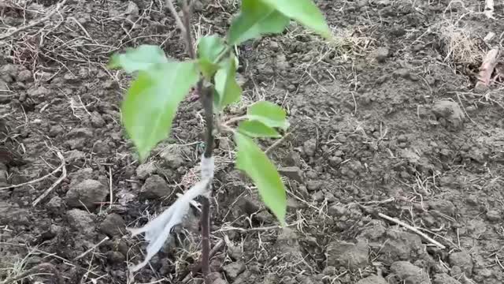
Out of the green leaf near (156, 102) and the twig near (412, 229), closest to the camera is the green leaf.
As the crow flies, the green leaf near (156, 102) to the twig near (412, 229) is 452 millimetres.
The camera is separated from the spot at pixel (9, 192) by 1037 millimetres.
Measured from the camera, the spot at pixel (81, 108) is 1125 millimetres away.
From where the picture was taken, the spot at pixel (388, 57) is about 1245 millimetres away.
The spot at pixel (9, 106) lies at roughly 1116 millimetres from the camera.
